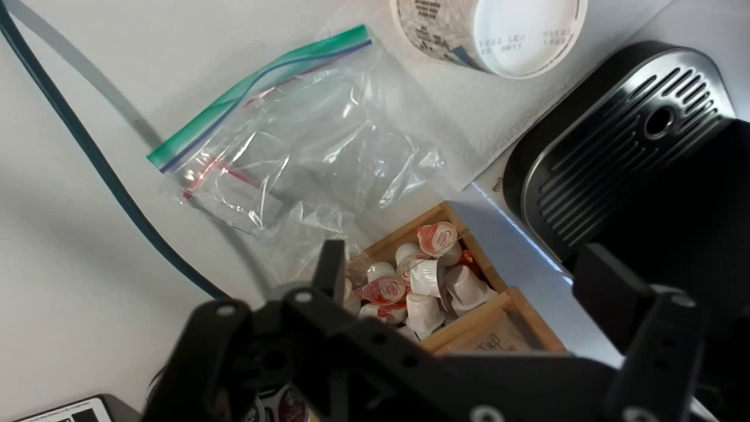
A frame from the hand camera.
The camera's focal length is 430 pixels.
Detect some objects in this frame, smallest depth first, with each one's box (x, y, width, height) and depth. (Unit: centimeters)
1. white paper cup: [391, 0, 197, 79], 22.0 cm
2. wooden box: [365, 202, 199, 152], 29.3 cm
3. white paper cup: [410, 260, 34, 38], 36.4 cm
4. white paper towel: [321, 0, 350, 189], 36.8 cm
5. white creamer cup: [446, 266, 51, 48], 38.0 cm
6. white paper cup: [406, 292, 39, 43], 38.5 cm
7. white paper cup: [439, 242, 24, 25], 38.8 cm
8. black coffee machine: [503, 42, 247, 378], 39.2 cm
9. white paper cup: [367, 262, 29, 21], 39.9 cm
10. white paper cup: [395, 243, 27, 23], 39.9 cm

